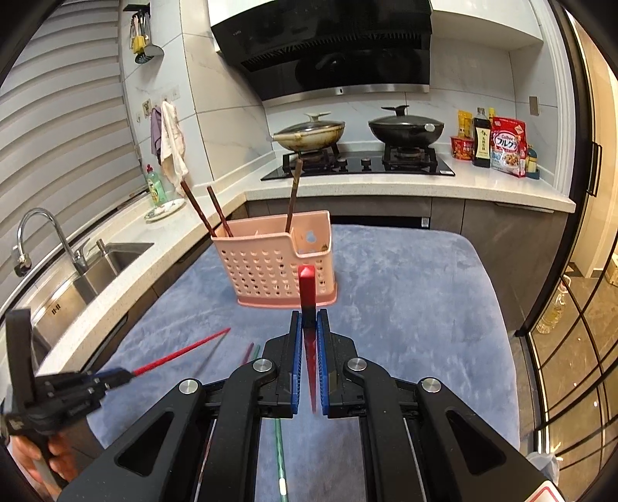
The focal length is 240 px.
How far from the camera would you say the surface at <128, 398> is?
26.6 centimeters

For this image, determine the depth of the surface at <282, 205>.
86.3 centimeters

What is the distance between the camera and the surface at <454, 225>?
70.7 centimeters

